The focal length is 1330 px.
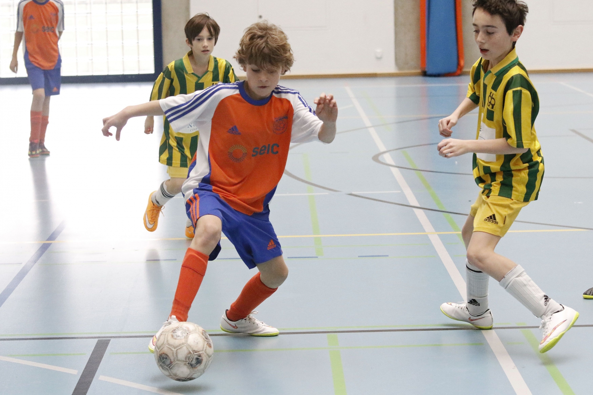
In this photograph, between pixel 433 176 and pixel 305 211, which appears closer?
pixel 305 211

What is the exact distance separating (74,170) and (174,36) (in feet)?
54.4

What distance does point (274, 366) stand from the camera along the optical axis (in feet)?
18.1

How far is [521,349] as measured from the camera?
5707 mm

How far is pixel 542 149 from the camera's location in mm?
14328

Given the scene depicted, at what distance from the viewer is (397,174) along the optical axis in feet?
40.9

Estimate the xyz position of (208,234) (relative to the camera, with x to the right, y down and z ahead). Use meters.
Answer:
(-0.34, 0.14, 5.15)

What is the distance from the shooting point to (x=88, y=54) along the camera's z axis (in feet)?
99.4

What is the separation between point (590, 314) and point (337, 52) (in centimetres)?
2400

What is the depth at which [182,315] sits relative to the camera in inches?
204

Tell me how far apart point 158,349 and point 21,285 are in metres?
2.53

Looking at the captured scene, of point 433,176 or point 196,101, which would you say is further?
point 433,176

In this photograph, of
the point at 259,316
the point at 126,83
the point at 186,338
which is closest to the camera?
the point at 186,338

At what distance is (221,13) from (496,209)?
966 inches

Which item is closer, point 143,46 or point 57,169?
point 57,169

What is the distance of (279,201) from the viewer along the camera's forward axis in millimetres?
10898

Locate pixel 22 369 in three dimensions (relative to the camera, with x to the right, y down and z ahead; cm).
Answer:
(-112, 70, 545)

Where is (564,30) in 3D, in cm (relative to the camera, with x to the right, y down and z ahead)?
(591, -370, 2947)

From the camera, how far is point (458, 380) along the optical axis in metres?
5.18

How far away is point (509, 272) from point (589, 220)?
399cm

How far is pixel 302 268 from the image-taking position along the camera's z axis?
7.79m

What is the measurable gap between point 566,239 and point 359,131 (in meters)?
8.55

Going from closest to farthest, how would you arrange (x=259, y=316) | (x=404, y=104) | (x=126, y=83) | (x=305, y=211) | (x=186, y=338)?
(x=186, y=338)
(x=259, y=316)
(x=305, y=211)
(x=404, y=104)
(x=126, y=83)
